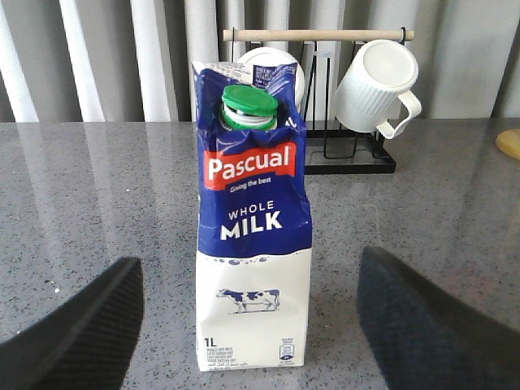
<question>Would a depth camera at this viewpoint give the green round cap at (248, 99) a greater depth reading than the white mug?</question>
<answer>no</answer>
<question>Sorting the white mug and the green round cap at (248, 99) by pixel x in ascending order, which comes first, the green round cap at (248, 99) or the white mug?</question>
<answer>the green round cap</answer>
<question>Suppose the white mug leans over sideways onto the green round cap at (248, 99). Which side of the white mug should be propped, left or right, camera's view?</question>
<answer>left</answer>
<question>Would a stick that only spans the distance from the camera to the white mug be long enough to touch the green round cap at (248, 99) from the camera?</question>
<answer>yes</answer>
